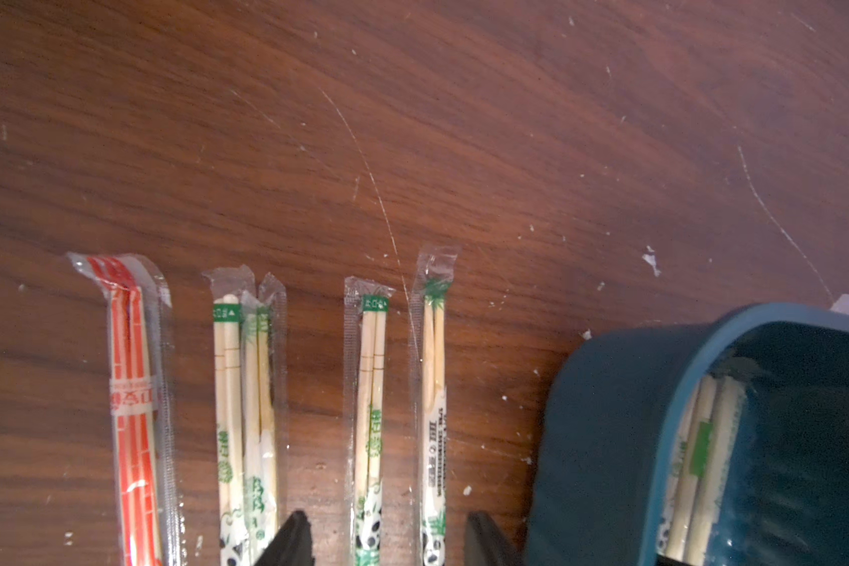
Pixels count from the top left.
in-hand camera vertical offset from the tool axis to the dark teal storage box located at column 624, row 385 (millimeters; use signs: + is down): -16
sideways move to the dark teal storage box located at column 624, row 385 (millimeters; positive means right): 84
forward distance from the jaw tips along the gripper's pointing direction to the dark teal storage box located at column 624, row 385 (millimeters): 36
